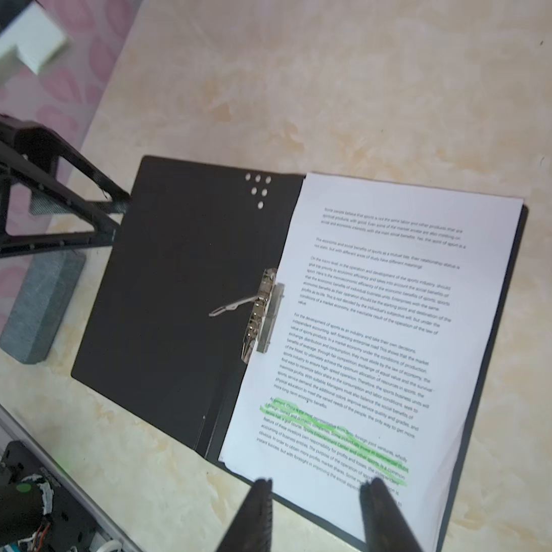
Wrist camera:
Which direction in the picture, left or right, would the files travel if it were pushed directly away from the gripper?

right

From the viewpoint of someone facing the lens, which side is the files on when compared to the metal clip, right or left?

left

